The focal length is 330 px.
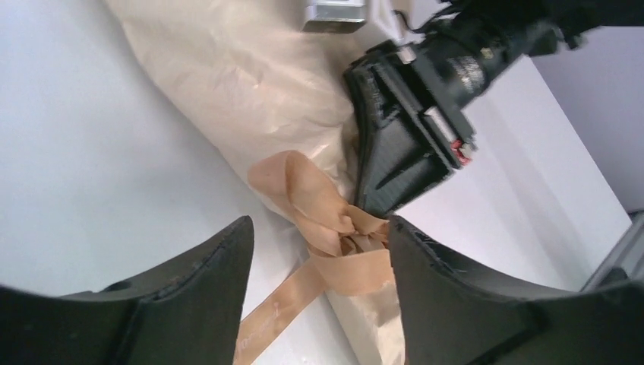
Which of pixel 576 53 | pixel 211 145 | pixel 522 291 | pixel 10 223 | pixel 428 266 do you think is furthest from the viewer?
pixel 576 53

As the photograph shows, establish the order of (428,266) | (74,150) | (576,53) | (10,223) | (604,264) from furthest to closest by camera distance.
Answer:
1. (576,53)
2. (604,264)
3. (74,150)
4. (10,223)
5. (428,266)

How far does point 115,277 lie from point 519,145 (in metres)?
0.522

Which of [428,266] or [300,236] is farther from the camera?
[300,236]

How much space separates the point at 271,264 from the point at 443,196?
0.712 feet

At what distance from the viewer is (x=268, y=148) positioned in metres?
0.226

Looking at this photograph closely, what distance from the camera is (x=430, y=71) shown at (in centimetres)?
20.3

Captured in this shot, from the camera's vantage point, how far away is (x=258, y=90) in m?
0.235

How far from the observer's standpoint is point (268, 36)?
0.229 m

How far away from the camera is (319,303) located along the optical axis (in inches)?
10.26

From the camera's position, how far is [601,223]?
516 millimetres

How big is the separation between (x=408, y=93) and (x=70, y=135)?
0.760 feet

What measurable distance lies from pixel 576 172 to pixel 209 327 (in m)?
0.641

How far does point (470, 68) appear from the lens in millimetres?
215

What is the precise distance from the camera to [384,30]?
21.5 cm

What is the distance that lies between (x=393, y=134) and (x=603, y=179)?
0.570m

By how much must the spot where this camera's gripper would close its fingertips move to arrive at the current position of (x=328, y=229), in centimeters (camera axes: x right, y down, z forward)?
(0.5, 1.3, 6.7)

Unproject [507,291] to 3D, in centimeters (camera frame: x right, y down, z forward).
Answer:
(3.7, 2.2, 6.6)

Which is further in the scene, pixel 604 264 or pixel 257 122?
pixel 604 264

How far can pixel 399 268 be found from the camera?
11.8 cm

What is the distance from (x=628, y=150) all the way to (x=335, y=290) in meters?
0.667

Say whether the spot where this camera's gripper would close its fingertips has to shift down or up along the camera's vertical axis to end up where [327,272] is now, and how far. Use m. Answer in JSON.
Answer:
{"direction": "down", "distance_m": 0.043}

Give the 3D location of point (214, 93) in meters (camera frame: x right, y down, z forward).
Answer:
(-0.079, -0.065, 0.235)

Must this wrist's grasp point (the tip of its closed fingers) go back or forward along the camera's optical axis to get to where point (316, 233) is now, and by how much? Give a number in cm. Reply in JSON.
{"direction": "forward", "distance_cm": 6.3}

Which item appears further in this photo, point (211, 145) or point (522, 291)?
point (211, 145)

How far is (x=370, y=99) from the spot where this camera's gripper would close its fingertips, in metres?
0.106

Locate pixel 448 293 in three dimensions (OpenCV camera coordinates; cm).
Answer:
(2.8, 2.5, 7.3)
